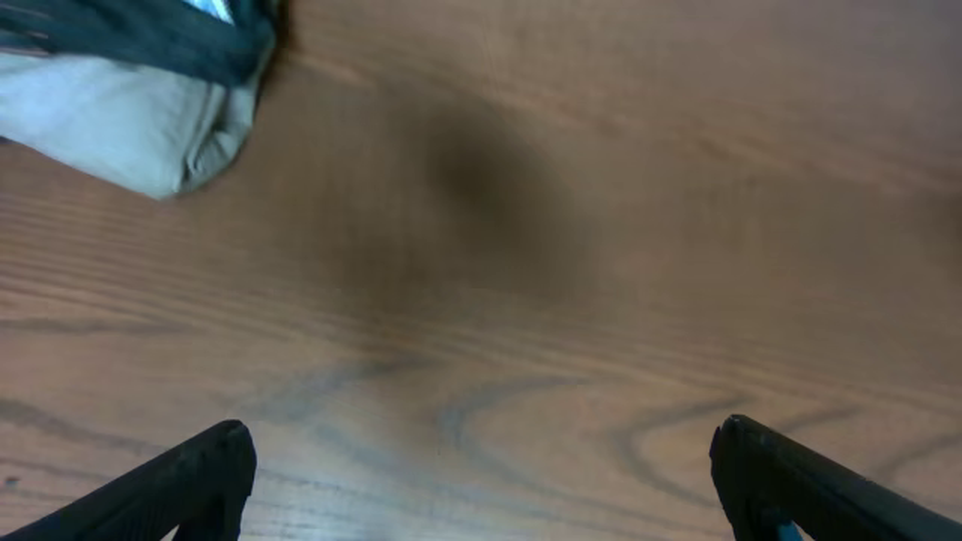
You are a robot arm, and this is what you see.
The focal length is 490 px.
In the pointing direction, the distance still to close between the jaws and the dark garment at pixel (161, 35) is 0.208 m.
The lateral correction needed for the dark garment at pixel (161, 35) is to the left.
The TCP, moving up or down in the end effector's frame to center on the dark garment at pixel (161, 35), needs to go 0.072 m up.
